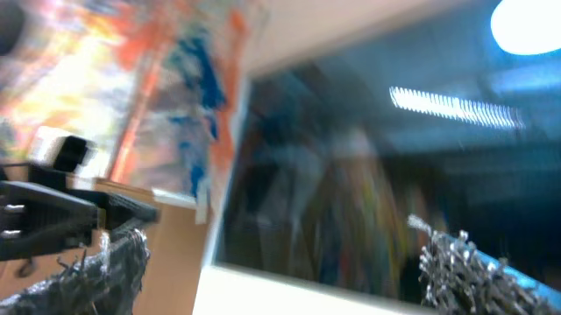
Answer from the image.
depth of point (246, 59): 162 cm
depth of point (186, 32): 134 cm
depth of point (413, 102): 94 cm
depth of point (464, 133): 80 cm
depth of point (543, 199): 63 cm
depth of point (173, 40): 129 cm
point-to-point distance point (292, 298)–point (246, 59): 126 cm
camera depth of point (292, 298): 87 cm
